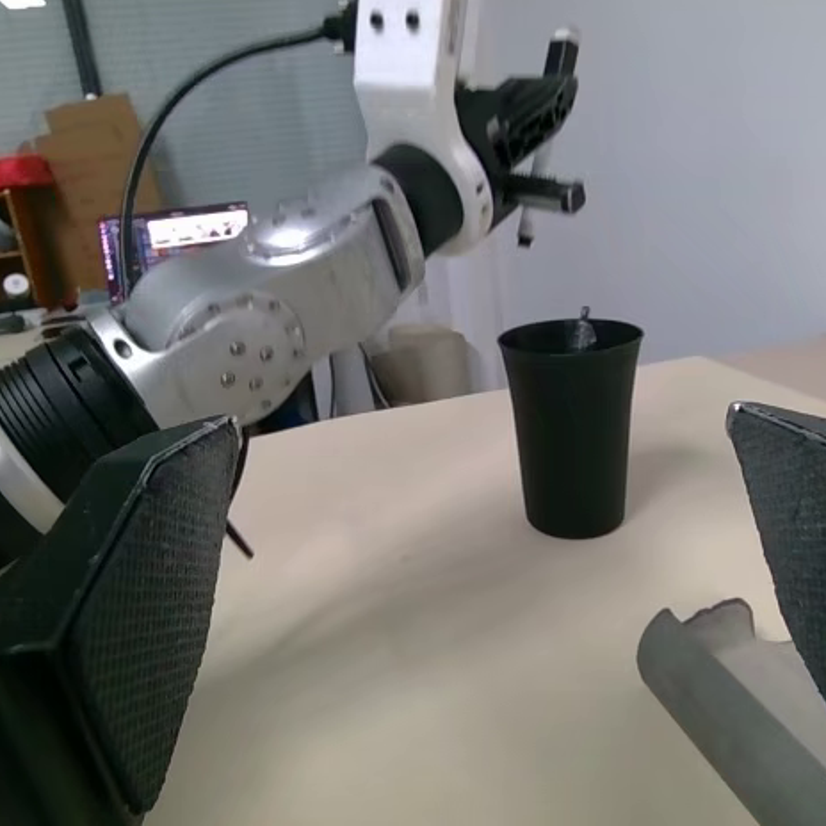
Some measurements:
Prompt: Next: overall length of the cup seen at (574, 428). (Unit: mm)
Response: I'd say 134 mm.

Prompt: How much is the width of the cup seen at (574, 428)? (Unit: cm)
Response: Somewhere near 6.7 cm.

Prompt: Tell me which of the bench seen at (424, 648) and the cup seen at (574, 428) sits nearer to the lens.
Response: The bench is nearer the lens.

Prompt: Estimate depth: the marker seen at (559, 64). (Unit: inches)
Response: Looks like 13.4 in.

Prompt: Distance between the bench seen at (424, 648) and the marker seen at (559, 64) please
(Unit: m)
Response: It comes to 0.288 m.

